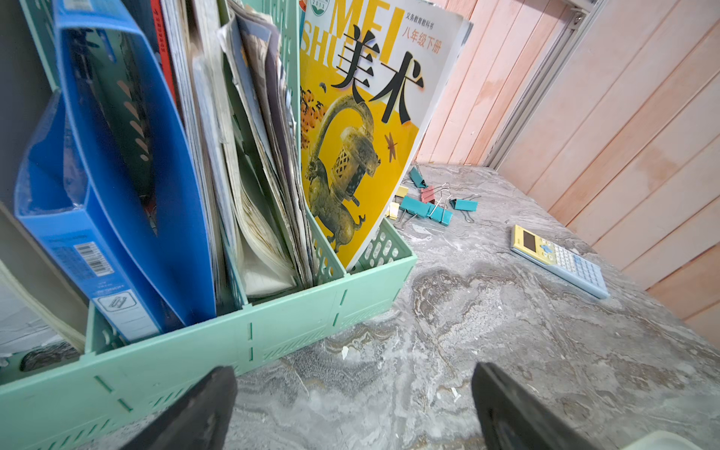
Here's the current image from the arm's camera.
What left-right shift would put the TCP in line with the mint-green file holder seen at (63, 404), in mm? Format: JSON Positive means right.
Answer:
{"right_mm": -158}
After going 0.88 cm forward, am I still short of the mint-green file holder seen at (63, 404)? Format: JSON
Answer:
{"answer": true}
